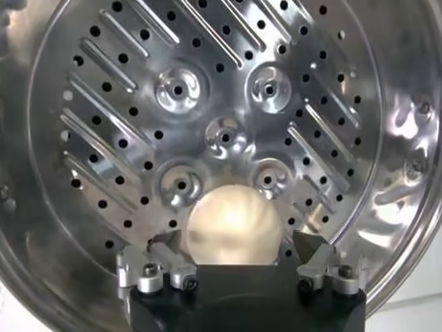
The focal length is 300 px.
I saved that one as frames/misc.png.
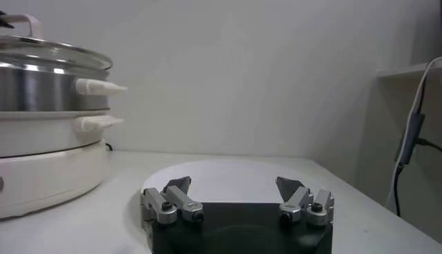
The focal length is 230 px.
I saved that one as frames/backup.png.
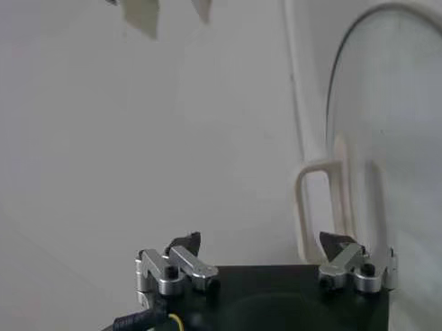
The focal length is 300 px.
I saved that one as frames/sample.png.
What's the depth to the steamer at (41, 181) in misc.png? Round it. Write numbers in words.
Twenty-one centimetres
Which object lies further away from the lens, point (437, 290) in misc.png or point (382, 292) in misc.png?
Point (437, 290) in misc.png
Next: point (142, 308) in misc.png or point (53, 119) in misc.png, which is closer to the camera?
Point (142, 308) in misc.png
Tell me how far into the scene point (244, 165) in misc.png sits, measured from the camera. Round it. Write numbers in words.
Twenty-five centimetres
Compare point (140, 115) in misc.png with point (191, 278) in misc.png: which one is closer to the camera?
Point (191, 278) in misc.png
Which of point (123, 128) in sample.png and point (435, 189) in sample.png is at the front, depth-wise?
Point (435, 189) in sample.png
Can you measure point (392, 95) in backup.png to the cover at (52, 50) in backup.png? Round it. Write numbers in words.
Eighty-six centimetres
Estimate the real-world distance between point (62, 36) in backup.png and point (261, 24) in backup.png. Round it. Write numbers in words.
Sixty-one centimetres
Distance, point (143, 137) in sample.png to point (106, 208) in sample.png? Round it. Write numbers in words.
Eighteen centimetres
